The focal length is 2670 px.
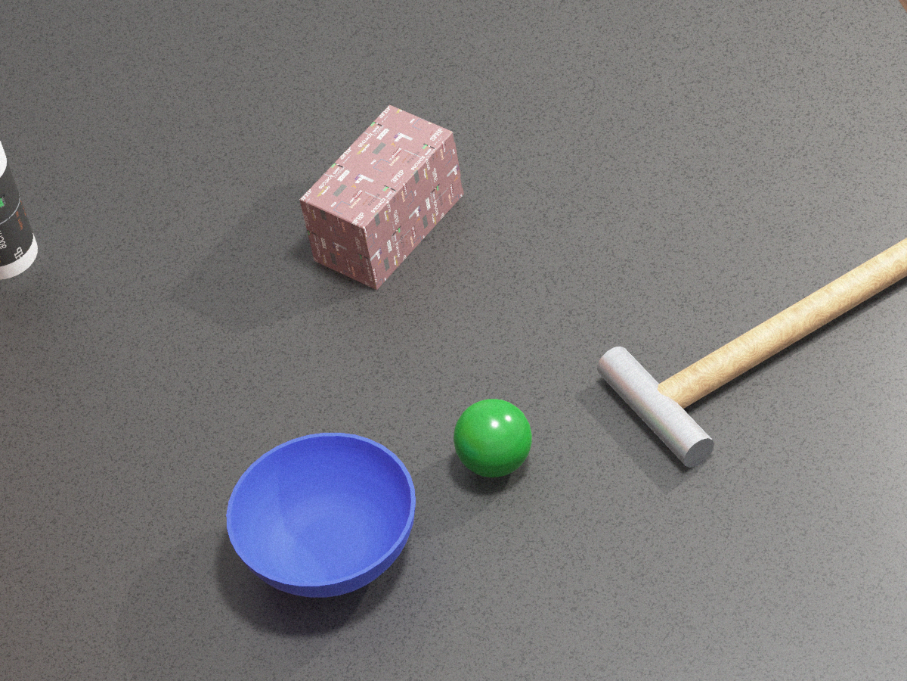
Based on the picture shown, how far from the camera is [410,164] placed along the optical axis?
6.771 feet

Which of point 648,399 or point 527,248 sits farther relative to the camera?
point 527,248

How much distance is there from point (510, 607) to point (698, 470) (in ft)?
0.575

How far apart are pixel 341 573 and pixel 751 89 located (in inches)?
22.04

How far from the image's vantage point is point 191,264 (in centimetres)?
212.3

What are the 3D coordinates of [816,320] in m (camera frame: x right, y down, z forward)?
(0.270, -0.015, 1.983)

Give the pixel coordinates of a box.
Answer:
(382, 197)

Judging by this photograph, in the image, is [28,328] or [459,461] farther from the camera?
[28,328]

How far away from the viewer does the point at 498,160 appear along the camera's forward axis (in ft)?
7.072

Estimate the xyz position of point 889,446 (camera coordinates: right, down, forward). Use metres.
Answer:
(0.314, 0.076, 1.921)

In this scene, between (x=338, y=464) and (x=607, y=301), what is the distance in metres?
0.257

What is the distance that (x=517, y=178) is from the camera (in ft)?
7.022

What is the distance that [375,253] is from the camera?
2.055 m

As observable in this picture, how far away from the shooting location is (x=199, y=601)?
190.7cm

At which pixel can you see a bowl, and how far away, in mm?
(322, 514), 1939 mm

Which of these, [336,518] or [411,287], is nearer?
[336,518]

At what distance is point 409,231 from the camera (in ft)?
6.842

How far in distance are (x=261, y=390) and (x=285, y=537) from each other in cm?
14.6

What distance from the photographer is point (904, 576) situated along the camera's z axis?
6.060 ft
